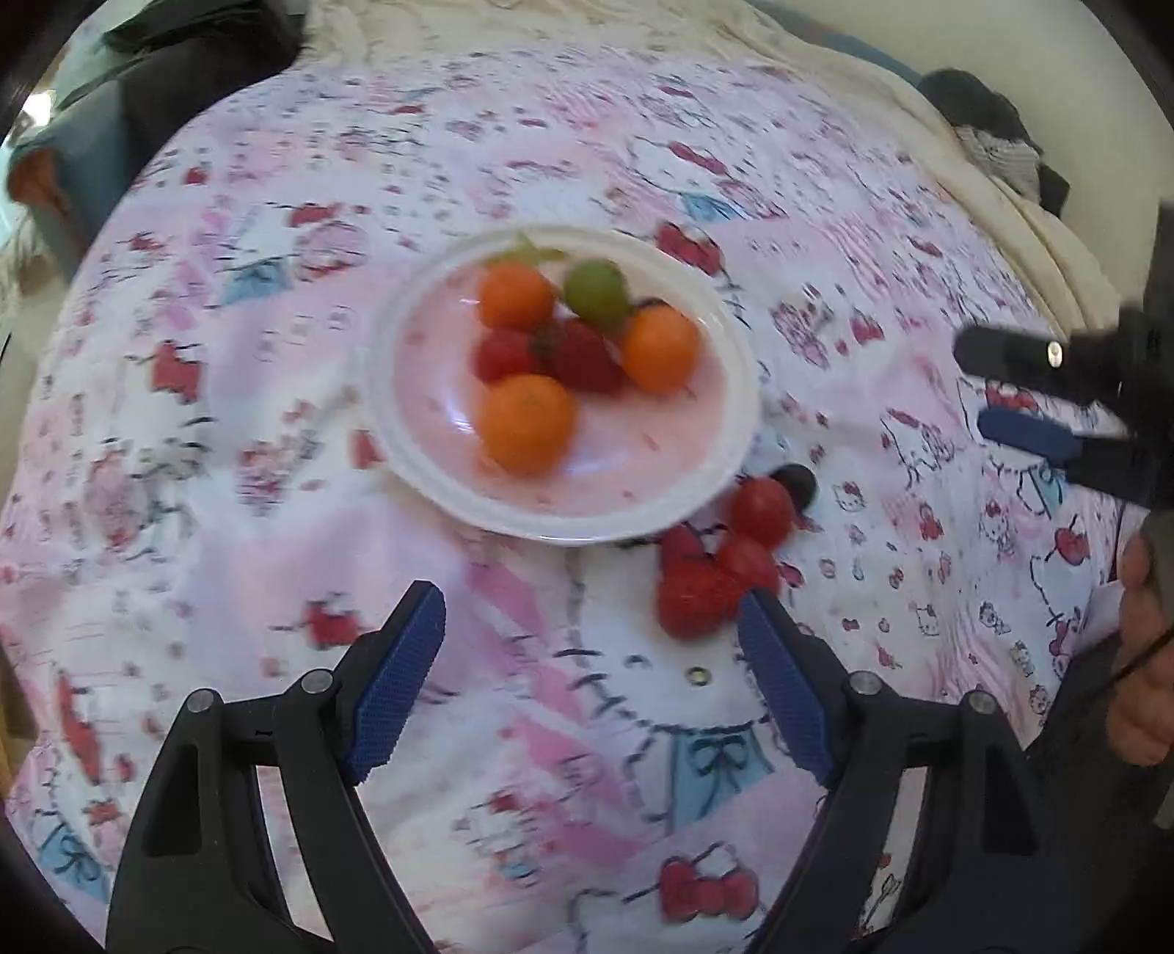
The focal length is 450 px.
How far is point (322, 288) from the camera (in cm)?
20.7
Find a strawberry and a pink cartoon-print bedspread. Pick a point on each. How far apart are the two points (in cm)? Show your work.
Strawberry: at (698, 594), depth ≈ 16.4 cm
Pink cartoon-print bedspread: at (205, 521), depth ≈ 15.1 cm
Offset across the image ≈ 22.0 cm
Depth offset = 16.4 - 15.1 = 1.3 cm
Straight-line distance = sqrt(offset across the image^2 + depth offset^2) = sqrt(22.0^2 + 1.3^2) = 22.0 cm
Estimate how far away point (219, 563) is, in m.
0.139
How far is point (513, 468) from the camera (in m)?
0.189
